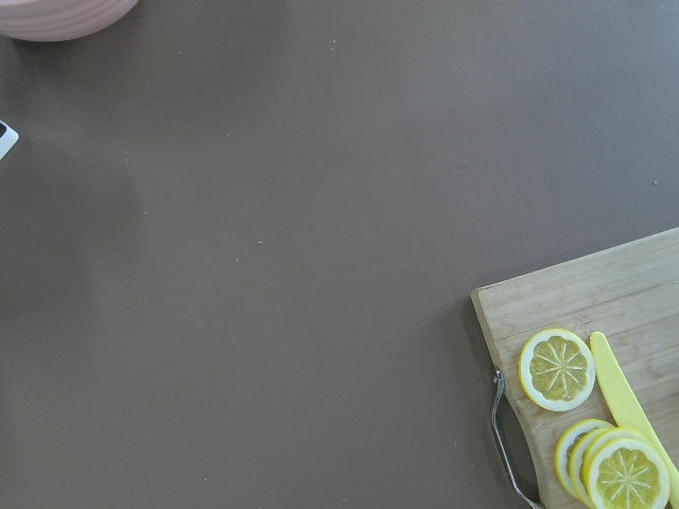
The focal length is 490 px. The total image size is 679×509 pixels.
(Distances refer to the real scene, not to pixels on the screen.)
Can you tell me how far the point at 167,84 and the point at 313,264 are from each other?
0.191 m

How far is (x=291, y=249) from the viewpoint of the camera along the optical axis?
1.249ft

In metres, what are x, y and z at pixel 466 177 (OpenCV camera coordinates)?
(0.103, -0.065, 0.404)

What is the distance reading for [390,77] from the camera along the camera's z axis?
41.8 centimetres

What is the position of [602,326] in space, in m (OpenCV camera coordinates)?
(0.198, 0.052, 0.373)

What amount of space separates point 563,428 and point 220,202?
0.305 m

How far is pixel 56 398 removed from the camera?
346 mm

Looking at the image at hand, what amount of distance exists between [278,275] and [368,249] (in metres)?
0.073

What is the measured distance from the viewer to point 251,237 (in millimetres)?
380

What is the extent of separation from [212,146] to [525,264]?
0.873 feet

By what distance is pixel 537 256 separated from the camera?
0.395 m

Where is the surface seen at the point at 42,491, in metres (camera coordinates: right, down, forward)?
(-0.202, 0.159, 0.333)

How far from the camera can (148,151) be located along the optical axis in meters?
0.388

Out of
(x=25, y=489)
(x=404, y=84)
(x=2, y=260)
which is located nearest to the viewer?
(x=25, y=489)

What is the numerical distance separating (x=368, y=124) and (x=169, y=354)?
0.238 m

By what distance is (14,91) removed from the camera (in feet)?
1.281

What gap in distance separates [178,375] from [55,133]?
214 millimetres

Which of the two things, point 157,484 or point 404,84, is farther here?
point 404,84

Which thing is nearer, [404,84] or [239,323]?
[239,323]

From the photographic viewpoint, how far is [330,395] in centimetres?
36.1

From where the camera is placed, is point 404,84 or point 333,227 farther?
point 404,84

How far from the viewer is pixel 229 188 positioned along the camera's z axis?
0.387 metres

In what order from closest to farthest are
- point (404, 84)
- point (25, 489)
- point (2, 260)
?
1. point (25, 489)
2. point (2, 260)
3. point (404, 84)
